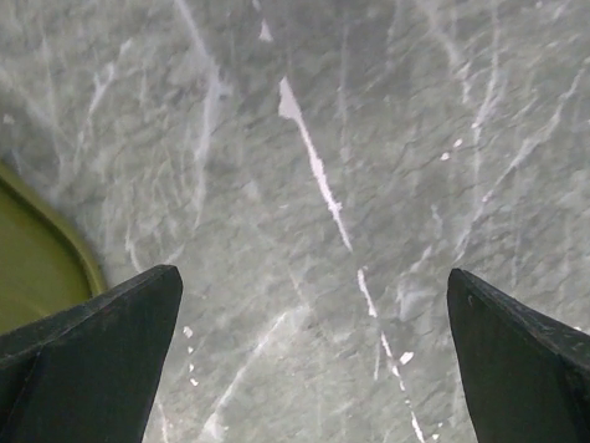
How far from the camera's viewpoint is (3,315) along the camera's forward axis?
264 millimetres

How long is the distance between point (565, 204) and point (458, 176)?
0.235ft

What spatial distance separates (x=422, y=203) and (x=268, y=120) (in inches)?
3.85

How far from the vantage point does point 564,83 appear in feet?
0.87

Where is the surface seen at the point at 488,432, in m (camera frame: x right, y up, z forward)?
(0.046, -0.050, 0.112)

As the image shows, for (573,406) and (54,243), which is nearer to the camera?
(573,406)

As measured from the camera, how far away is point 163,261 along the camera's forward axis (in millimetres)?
267

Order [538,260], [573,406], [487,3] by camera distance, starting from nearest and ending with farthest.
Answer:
[573,406] < [487,3] < [538,260]

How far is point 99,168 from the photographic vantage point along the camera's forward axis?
255 mm

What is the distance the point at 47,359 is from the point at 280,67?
0.20 meters

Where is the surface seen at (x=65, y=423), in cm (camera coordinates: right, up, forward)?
(-3.8, -3.3, 8.3)

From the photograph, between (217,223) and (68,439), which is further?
(217,223)

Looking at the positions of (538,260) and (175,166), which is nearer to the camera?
(175,166)

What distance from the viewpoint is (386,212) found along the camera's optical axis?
10.72 inches

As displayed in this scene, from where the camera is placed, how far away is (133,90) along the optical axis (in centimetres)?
24.9

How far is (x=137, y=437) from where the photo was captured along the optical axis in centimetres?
11.7

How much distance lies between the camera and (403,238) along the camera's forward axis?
27.6 centimetres

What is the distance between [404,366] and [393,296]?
0.05m

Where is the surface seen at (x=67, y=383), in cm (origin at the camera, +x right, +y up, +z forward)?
(-3.8, -2.7, 8.3)

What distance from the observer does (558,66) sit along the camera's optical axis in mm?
264

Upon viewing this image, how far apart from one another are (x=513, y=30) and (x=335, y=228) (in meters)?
0.15

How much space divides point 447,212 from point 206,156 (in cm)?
13.8

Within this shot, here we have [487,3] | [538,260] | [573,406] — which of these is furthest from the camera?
[538,260]
